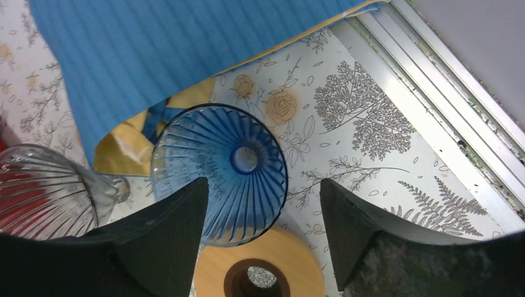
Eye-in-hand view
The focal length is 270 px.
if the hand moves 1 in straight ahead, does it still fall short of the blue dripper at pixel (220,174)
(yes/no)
Yes
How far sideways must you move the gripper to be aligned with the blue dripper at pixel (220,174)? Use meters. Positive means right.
-0.041
